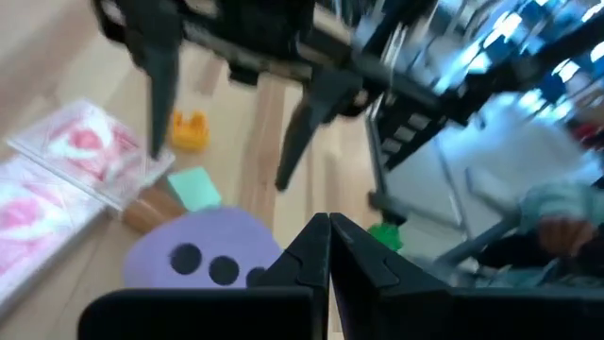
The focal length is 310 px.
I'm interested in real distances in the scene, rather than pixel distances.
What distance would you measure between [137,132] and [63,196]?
9.2 centimetres

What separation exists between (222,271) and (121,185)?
0.119m

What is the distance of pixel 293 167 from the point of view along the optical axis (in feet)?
0.590

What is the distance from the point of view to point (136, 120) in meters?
0.286

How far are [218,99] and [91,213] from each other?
19.1cm

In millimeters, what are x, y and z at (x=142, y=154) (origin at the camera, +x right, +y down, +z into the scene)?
(-133, -15, 249)

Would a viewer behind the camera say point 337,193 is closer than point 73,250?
No

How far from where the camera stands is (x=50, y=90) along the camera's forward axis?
262mm

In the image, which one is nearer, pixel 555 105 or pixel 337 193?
pixel 337 193

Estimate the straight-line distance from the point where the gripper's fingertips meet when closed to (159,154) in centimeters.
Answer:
10.5

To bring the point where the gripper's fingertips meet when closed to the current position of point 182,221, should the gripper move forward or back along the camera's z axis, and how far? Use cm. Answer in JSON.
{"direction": "forward", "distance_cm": 6.7}

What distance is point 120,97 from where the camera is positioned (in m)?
0.292

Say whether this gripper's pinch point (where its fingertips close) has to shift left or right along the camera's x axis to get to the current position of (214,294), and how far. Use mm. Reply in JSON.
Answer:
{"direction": "left", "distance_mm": 20}

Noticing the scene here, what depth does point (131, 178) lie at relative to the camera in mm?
234

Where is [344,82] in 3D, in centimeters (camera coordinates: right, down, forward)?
(2.5, -5.5, 18.5)

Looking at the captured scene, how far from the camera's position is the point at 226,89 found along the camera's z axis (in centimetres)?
37.1

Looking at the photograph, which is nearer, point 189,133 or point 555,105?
point 189,133

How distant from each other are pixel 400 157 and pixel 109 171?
616 millimetres

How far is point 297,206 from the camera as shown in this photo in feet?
1.061

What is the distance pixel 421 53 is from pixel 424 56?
46mm

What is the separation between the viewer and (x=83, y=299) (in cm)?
19.4

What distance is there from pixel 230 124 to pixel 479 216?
7.323 feet

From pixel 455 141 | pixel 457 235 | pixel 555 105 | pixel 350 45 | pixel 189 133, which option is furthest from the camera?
pixel 555 105

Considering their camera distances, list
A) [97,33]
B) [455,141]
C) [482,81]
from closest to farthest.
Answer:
1. [97,33]
2. [482,81]
3. [455,141]

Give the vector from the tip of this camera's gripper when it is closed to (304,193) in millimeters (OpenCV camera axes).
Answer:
(-10, 3, 229)

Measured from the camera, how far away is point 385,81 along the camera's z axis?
0.640 ft

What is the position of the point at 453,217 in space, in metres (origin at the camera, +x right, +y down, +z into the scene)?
(0.971, 0.292, 1.975)
